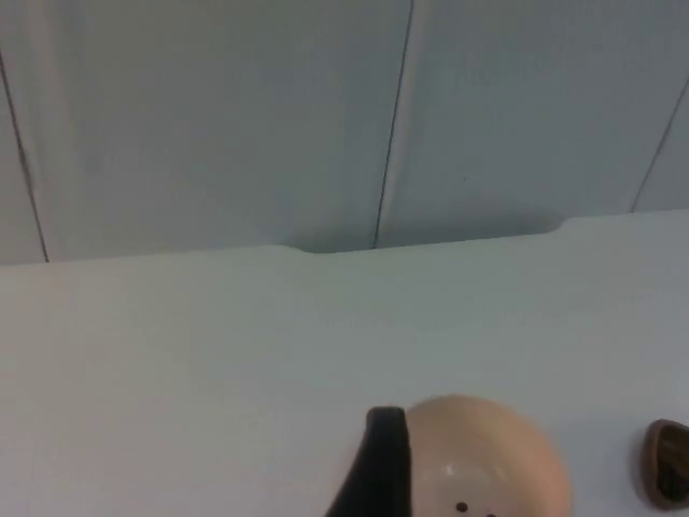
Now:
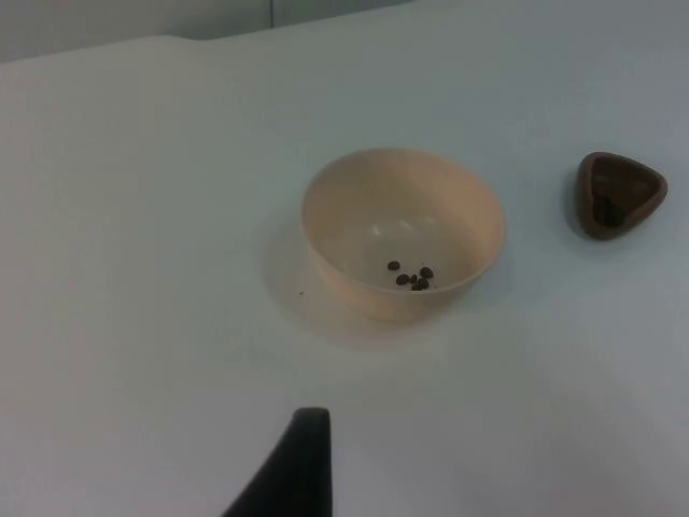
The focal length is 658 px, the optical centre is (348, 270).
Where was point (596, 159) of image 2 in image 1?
[664, 427]
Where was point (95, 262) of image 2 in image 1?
[197, 463]
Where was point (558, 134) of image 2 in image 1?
[628, 389]
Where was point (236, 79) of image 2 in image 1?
[338, 296]
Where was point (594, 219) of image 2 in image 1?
[658, 488]
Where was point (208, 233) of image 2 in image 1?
[297, 447]
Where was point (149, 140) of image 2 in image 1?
[257, 347]
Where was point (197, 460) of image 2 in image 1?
out of view
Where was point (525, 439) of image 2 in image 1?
out of view
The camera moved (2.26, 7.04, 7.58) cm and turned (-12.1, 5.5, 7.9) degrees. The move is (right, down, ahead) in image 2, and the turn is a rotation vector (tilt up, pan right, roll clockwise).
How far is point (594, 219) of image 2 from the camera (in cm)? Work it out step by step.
Match in image 1: (658, 488)
Lens distortion: small
With the camera's turn undone = (658, 488) rotated by (12.1, -5.5, -7.9) degrees = (589, 300)
Shift in y = 300 - 219 = 81 px
Pixels from centre = 300 - 270 = 30 px
Depth = (focal length * move down - pixels from centre * move ahead) / shift = (658 * 7.04 - 30 * 7.58) / 81 = (4632.32 - 227.4) / 81 = 4404.92 / 81 = 54.4 cm
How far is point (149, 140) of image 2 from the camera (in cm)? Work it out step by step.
Match in image 1: (257, 347)
Lens distortion: small
With the camera's turn undone = (257, 347) rotated by (12.1, -5.5, -7.9) degrees = (194, 224)
Shift in y = 224 - 140 = 84 px
Pixels from centre = 224 - 270 = -46 px
Depth = (focal length * move down - pixels from centre * move ahead) / shift = (658 * 7.04 - (-46) * 7.58) / 84 = (4632.32 - (-348.68)) / 84 = 4981 / 84 = 59.3 cm
